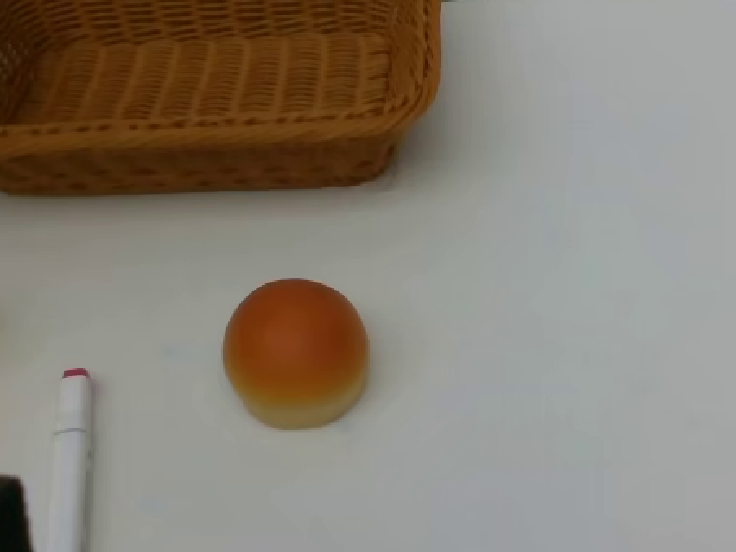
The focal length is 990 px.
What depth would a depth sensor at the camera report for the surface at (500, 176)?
About 21.3 inches.
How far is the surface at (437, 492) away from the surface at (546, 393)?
About 2.7 inches.
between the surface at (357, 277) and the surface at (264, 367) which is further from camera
The surface at (357, 277).
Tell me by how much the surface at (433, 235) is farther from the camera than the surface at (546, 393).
About 2.7 inches.
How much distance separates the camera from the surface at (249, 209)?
About 21.2 inches.
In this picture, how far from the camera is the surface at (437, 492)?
About 16.4 inches.
